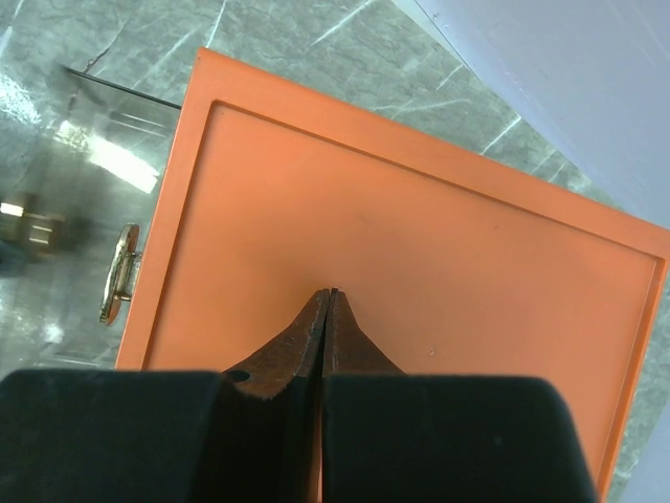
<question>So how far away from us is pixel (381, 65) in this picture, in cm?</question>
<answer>~30.1 cm.</answer>
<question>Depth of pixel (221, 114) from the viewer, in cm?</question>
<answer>~13.1 cm.</answer>
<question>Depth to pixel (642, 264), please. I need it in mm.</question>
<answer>~196 mm.</answer>
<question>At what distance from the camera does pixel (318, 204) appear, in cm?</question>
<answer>~14.5 cm.</answer>
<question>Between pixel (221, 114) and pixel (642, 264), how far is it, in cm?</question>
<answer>~20.1 cm.</answer>
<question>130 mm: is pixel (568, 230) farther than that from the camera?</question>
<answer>Yes.</answer>
